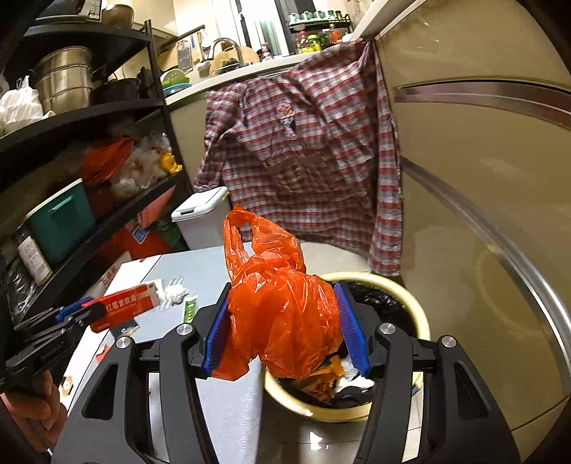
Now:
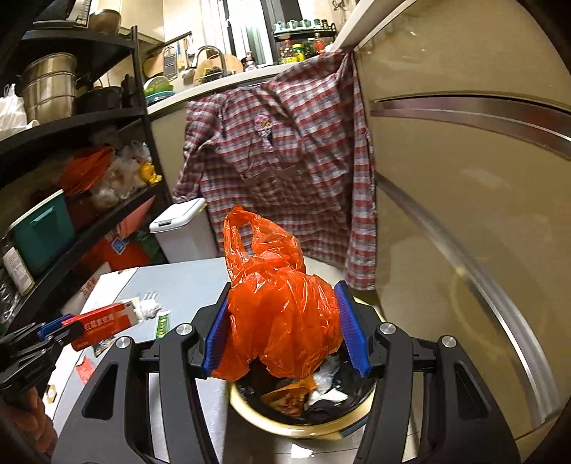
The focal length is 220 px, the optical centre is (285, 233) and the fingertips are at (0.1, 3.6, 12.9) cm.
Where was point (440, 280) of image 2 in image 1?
[467, 263]
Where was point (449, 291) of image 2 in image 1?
[476, 276]
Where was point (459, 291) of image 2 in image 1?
[487, 275]
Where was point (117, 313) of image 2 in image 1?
[140, 294]
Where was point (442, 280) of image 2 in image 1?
[470, 264]
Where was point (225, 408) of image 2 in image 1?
[260, 393]
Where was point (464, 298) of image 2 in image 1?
[493, 280]
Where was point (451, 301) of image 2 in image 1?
[478, 285]
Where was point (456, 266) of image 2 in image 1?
[488, 244]
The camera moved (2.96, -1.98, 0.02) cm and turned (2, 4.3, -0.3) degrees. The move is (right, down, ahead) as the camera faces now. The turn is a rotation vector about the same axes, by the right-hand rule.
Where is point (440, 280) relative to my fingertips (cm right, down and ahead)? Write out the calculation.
Match in image 1: (467, 263)
Lens distortion: too large to triangulate
Depth by eye: about 25.6 cm
Right of the camera: about 22.4 cm
Down from the camera: about 6.7 cm
From the fingertips = (right, down, depth) - fingertips = (22.4, 6.7, 25.6) - (0.1, 3.6, 12.9) = (22.3, 3.1, 12.7) cm
Would closing now pinch that exact spot? no
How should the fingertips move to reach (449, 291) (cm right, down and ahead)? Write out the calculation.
Match in image 1: (476, 276)
Lens distortion: too large to triangulate
Depth by eye: about 23.0 cm
Right of the camera: about 22.2 cm
Down from the camera: about 7.9 cm
From the fingertips = (right, down, depth) - fingertips = (22.2, 7.9, 23.0) - (0.1, 3.6, 12.9) = (22.1, 4.3, 10.1) cm
Would closing now pinch that exact spot? no
